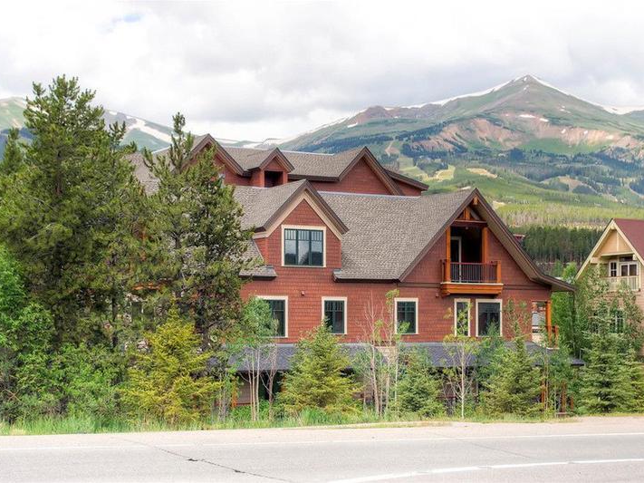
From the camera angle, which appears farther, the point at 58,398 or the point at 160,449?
the point at 58,398

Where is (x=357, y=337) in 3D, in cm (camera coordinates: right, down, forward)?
(142, 387, 3936)

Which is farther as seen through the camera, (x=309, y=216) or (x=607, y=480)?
(x=309, y=216)

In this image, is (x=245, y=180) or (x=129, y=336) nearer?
(x=129, y=336)

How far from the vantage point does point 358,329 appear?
1562 inches

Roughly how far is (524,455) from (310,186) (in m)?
24.3

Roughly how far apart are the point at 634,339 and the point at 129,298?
3662 cm

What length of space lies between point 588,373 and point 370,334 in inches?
338

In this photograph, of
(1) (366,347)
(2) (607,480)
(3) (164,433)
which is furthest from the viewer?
(1) (366,347)

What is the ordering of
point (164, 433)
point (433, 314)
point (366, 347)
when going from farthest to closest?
point (433, 314), point (366, 347), point (164, 433)

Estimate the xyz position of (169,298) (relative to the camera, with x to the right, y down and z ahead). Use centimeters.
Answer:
(-417, 156, 2671)

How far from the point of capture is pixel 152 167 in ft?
93.9

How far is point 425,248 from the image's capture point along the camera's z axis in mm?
40450

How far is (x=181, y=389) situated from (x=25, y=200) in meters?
11.0

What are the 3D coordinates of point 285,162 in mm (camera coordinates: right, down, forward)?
(-1905, -4143, 51328)

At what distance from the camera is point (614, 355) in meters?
37.7

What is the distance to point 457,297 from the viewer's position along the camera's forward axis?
137 ft

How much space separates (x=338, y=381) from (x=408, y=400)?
4.05 metres

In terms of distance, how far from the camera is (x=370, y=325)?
3943cm

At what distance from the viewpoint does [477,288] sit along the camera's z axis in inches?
1632

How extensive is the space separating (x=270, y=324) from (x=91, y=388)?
23.3 feet

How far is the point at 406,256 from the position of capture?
41.1 meters

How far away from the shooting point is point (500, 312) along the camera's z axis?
1678 inches
